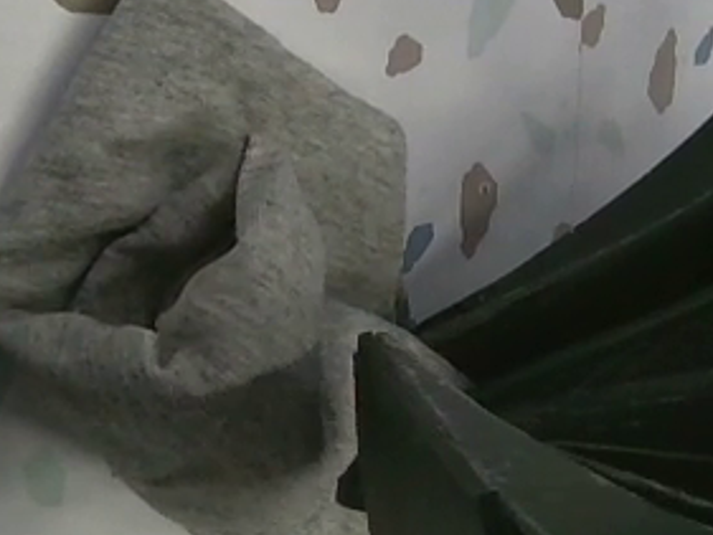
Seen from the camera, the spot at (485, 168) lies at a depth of 8.7 in.
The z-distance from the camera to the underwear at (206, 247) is 6.2 in.
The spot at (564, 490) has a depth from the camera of 3.6 in.
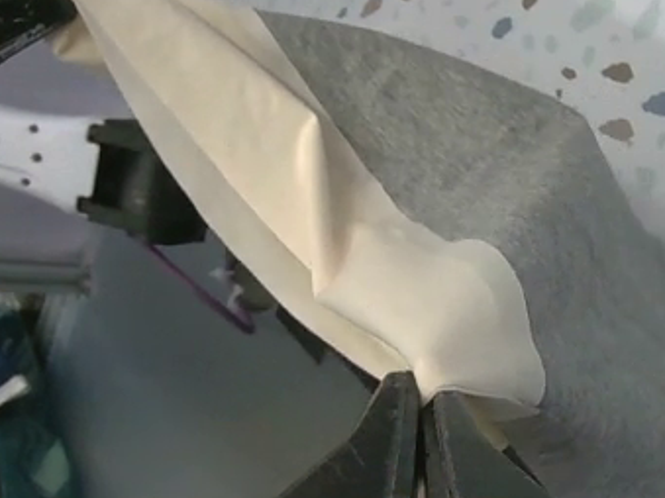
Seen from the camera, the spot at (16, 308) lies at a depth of 38.8 in.
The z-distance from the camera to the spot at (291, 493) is 3.3 in.
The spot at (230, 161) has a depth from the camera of 9.1 in.
